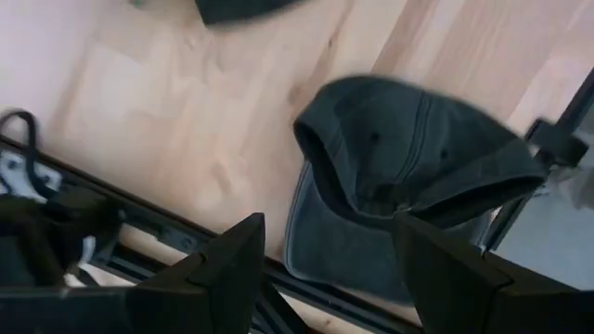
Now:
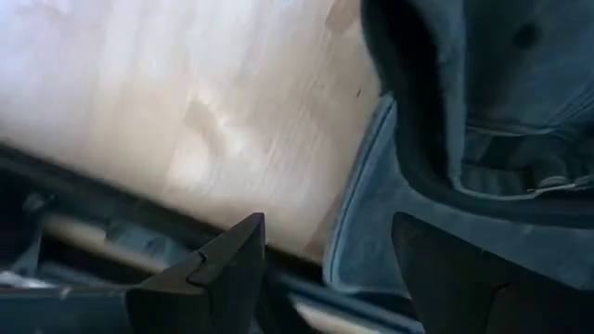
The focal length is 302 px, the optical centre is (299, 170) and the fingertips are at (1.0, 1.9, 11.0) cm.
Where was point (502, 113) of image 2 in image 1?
[374, 170]
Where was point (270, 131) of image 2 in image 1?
[256, 179]
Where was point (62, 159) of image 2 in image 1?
[136, 193]
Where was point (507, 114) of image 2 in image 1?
[376, 171]
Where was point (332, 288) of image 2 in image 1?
[293, 276]
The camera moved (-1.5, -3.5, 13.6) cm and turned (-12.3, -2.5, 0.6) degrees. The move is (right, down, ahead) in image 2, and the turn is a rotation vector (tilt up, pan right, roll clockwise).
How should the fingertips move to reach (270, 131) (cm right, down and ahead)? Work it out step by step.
Match in image 1: (256, 179)
Lens distortion: small
With the camera's turn undone = (256, 179) rotated by (12.3, 2.5, -0.6) degrees = (269, 114)
Parallax in y = 114 − 131 = -17 px
Pixels from centre = 114 − 170 = -56 px
Depth = (focal length × move down − pixels from centre × move ahead) / parallax = (302 × (-3.5) − (-56) × 13.6) / (-17) = (-1057 − (-761.6)) / (-17) = -295.4 / (-17) = 17.4 cm
Right of the camera = (x − centre x) × depth / focal length = (270 − 299) × 17.4 / 302 = -1.7 cm
Down from the camera = (y − centre y) × depth / focal length = (131 − 170) × 17.4 / 302 = -2.2 cm
From the fingertips = (right, down, depth) − fingertips = (-1.7, -2.2, 17.4) − (1.0, 1.9, 11.0) = (-2.7, -4.1, 6.4) cm
Is that point where the fingertips would close? no
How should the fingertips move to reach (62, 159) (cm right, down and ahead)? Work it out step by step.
Match in image 1: (136, 193)
Lens distortion: small
With the camera's turn undone = (136, 193) rotated by (12.3, 2.5, -0.6) degrees = (152, 130)
Parallax in x = 152 − 62 = 90 px
Pixels from centre = 152 − 299 = -147 px
Depth = (focal length × move right − pixels from centre × move ahead) / parallax = (302 × (-1.5) − (-147) × 13.6) / 90 = (-453 − (-1999.2)) / 90 = 1546.2 / 90 = 17.2 cm
Right of the camera ≈ -13.7 cm
Down from the camera ≈ -0.6 cm
From the fingertips = (right, down, depth) − fingertips = (-13.7, -0.6, 17.2) − (1.0, 1.9, 11.0) = (-14.7, -2.5, 6.2) cm
Is that point where the fingertips would close? no
